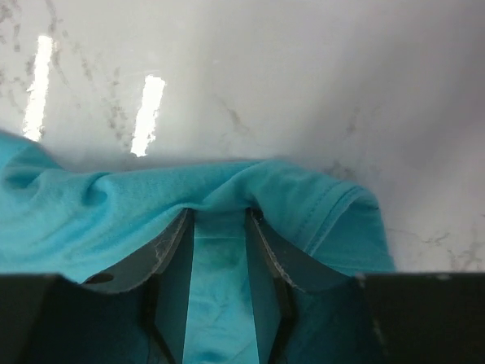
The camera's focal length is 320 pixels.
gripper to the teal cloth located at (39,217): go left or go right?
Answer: Left.
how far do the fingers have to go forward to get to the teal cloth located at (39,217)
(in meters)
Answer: 0.006 m.
